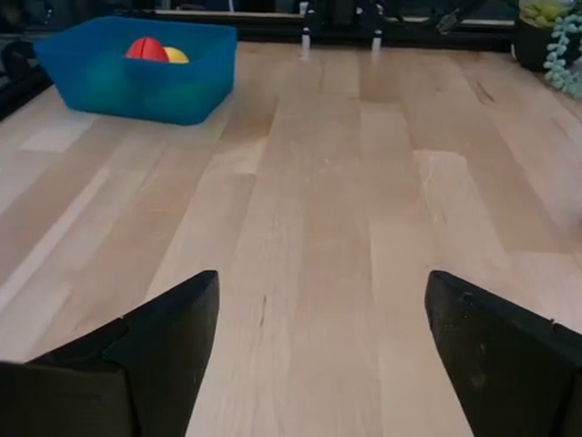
What distance separates the surface at (137, 234) from the camera, in cm? Leave out the unit.
28.0

How far would I have to move to get from the surface at (137, 234) to the surface at (331, 274) in a straight line, in cm? Leave out the unit.
14.1

Estimate depth: the surface at (172, 355). (in cm) Leave out the unit.
7.4

